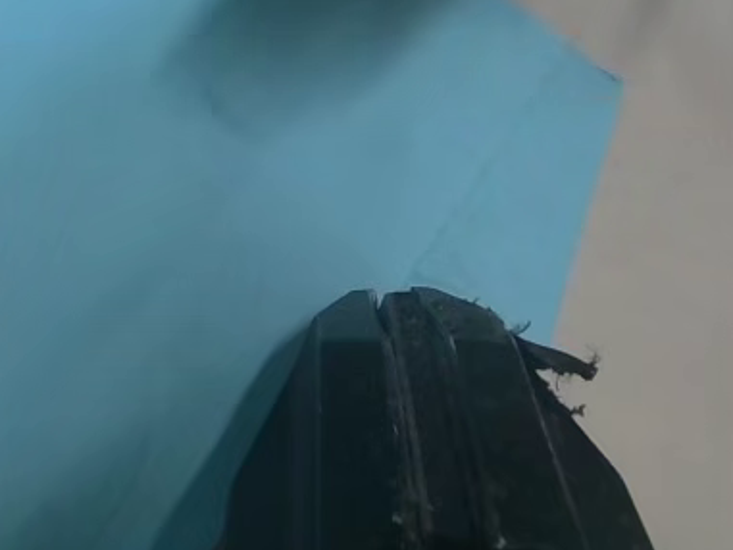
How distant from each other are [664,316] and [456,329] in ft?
0.191

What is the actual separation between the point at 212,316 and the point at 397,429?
0.034 meters

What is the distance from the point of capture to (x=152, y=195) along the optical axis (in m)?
0.092

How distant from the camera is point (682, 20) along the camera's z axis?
6.11 inches

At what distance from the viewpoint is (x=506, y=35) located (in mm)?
130

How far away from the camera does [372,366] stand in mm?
70

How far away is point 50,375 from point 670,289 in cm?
9.3

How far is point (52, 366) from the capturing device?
0.263 ft

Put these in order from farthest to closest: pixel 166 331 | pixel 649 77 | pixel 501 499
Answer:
pixel 649 77
pixel 166 331
pixel 501 499

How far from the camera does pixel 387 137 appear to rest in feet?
0.364

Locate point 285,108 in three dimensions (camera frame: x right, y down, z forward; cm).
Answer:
(-1.1, -2.3, 10.6)

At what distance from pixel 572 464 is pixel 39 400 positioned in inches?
2.10

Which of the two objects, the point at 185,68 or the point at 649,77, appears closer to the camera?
the point at 185,68

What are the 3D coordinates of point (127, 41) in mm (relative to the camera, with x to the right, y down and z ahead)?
(-32, -31, 99)

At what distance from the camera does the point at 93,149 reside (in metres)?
0.092

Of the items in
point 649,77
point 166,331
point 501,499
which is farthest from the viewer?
point 649,77

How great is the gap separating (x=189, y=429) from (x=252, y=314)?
0.053ft

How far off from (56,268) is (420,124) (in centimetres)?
5.7

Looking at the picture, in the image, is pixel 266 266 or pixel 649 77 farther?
pixel 649 77

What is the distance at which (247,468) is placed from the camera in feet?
0.219

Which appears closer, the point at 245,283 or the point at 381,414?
the point at 381,414

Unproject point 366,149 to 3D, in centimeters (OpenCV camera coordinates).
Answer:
(0.0, -1.8, 10.9)

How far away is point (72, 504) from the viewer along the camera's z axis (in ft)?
0.248
